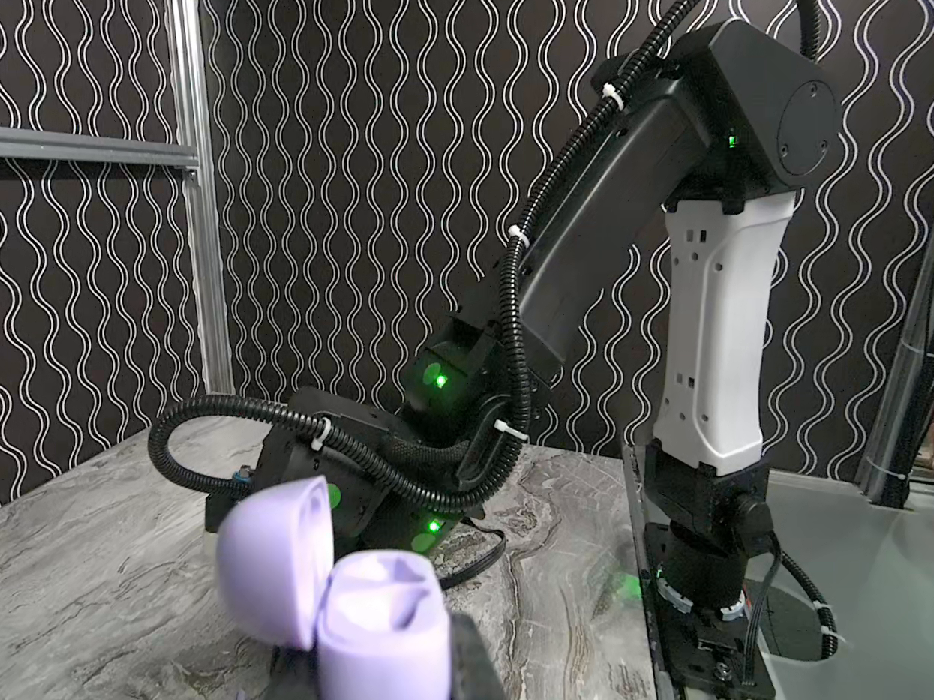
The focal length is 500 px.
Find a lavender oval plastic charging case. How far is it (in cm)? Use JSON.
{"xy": [277, 530], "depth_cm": 7.5}
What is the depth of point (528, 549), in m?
0.537
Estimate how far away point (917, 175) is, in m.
0.553
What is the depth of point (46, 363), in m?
0.685
